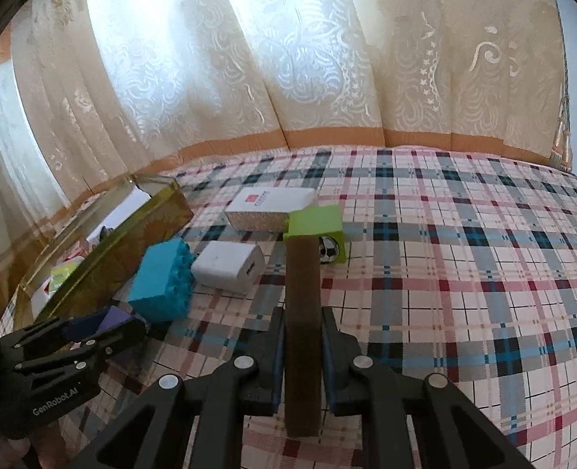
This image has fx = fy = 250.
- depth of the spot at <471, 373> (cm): 9.3
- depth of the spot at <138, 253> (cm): 23.0
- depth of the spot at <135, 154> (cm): 42.6
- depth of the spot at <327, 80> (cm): 27.5
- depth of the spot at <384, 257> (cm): 17.2
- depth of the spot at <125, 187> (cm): 35.9
